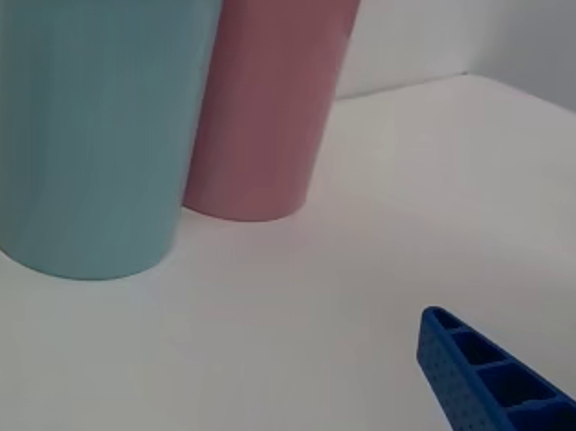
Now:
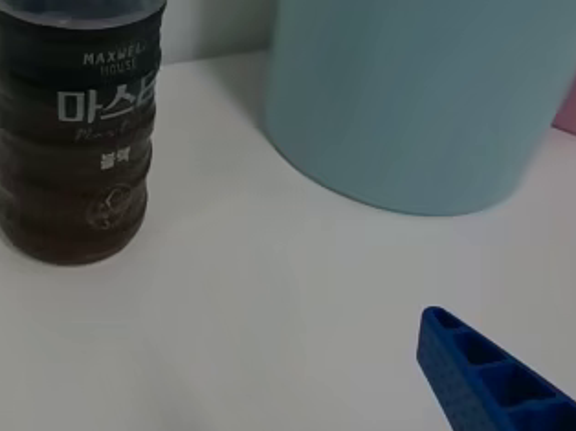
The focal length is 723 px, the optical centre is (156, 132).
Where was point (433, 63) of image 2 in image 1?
[79, 174]
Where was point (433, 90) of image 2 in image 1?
[83, 192]
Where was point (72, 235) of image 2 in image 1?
out of view
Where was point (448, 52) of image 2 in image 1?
[86, 167]
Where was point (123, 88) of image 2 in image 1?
out of view
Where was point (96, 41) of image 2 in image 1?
out of view
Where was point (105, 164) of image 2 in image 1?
out of view
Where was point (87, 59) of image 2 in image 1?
out of view
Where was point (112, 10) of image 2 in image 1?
out of view
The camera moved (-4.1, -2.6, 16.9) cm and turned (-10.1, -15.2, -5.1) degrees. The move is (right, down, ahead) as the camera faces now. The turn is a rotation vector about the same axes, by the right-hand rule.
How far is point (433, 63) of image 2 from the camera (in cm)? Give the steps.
In image 1: (79, 174)
Lens distortion: small
Without the rotation = (79, 174) rotated by (10.1, 15.2, 5.1) degrees = (275, 47)
Shift in x = 275 - 433 = -158 px
Pixels from centre = 275 - 156 = 119 px
Depth = (focal length * move right - pixels from centre * move ahead) / shift = (723 * (-4.1) - 119 * 16.9) / (-158) = (-2964.3 - 2011.1) / (-158) = -4975.4 / (-158) = 31.5 cm
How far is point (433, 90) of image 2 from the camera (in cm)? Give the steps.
In image 1: (83, 192)
Lens distortion: small
Without the rotation = (83, 192) rotated by (10.1, 15.2, 5.1) degrees = (277, 65)
Shift in x = 277 - 433 = -156 px
Pixels from centre = 277 - 156 = 121 px
Depth = (focal length * move right - pixels from centre * move ahead) / shift = (723 * (-4.1) - 121 * 16.9) / (-156) = (-2964.3 - 2044.9) / (-156) = -5009.2 / (-156) = 32.1 cm
